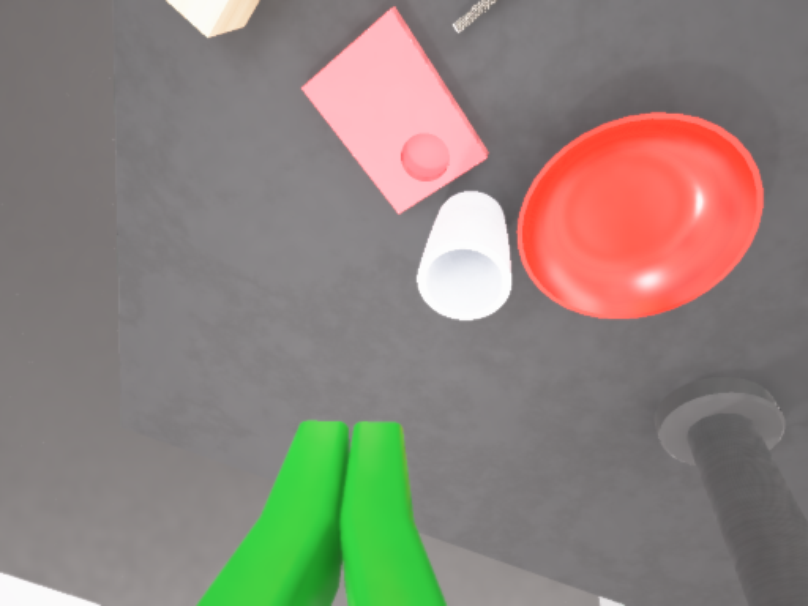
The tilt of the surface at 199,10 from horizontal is 0°.
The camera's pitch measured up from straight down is 37°.
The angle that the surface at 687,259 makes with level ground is 38°.
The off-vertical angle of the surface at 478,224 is 2°.
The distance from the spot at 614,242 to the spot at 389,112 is 17.2 cm.
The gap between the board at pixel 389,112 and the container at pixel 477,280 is 1.2 cm.
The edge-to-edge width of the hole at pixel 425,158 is 3.1 cm.
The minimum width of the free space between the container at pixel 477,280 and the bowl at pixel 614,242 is 0.6 cm.
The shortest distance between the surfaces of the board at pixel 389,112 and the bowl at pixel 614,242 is 3.3 cm.
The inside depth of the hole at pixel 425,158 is 0.9 cm.
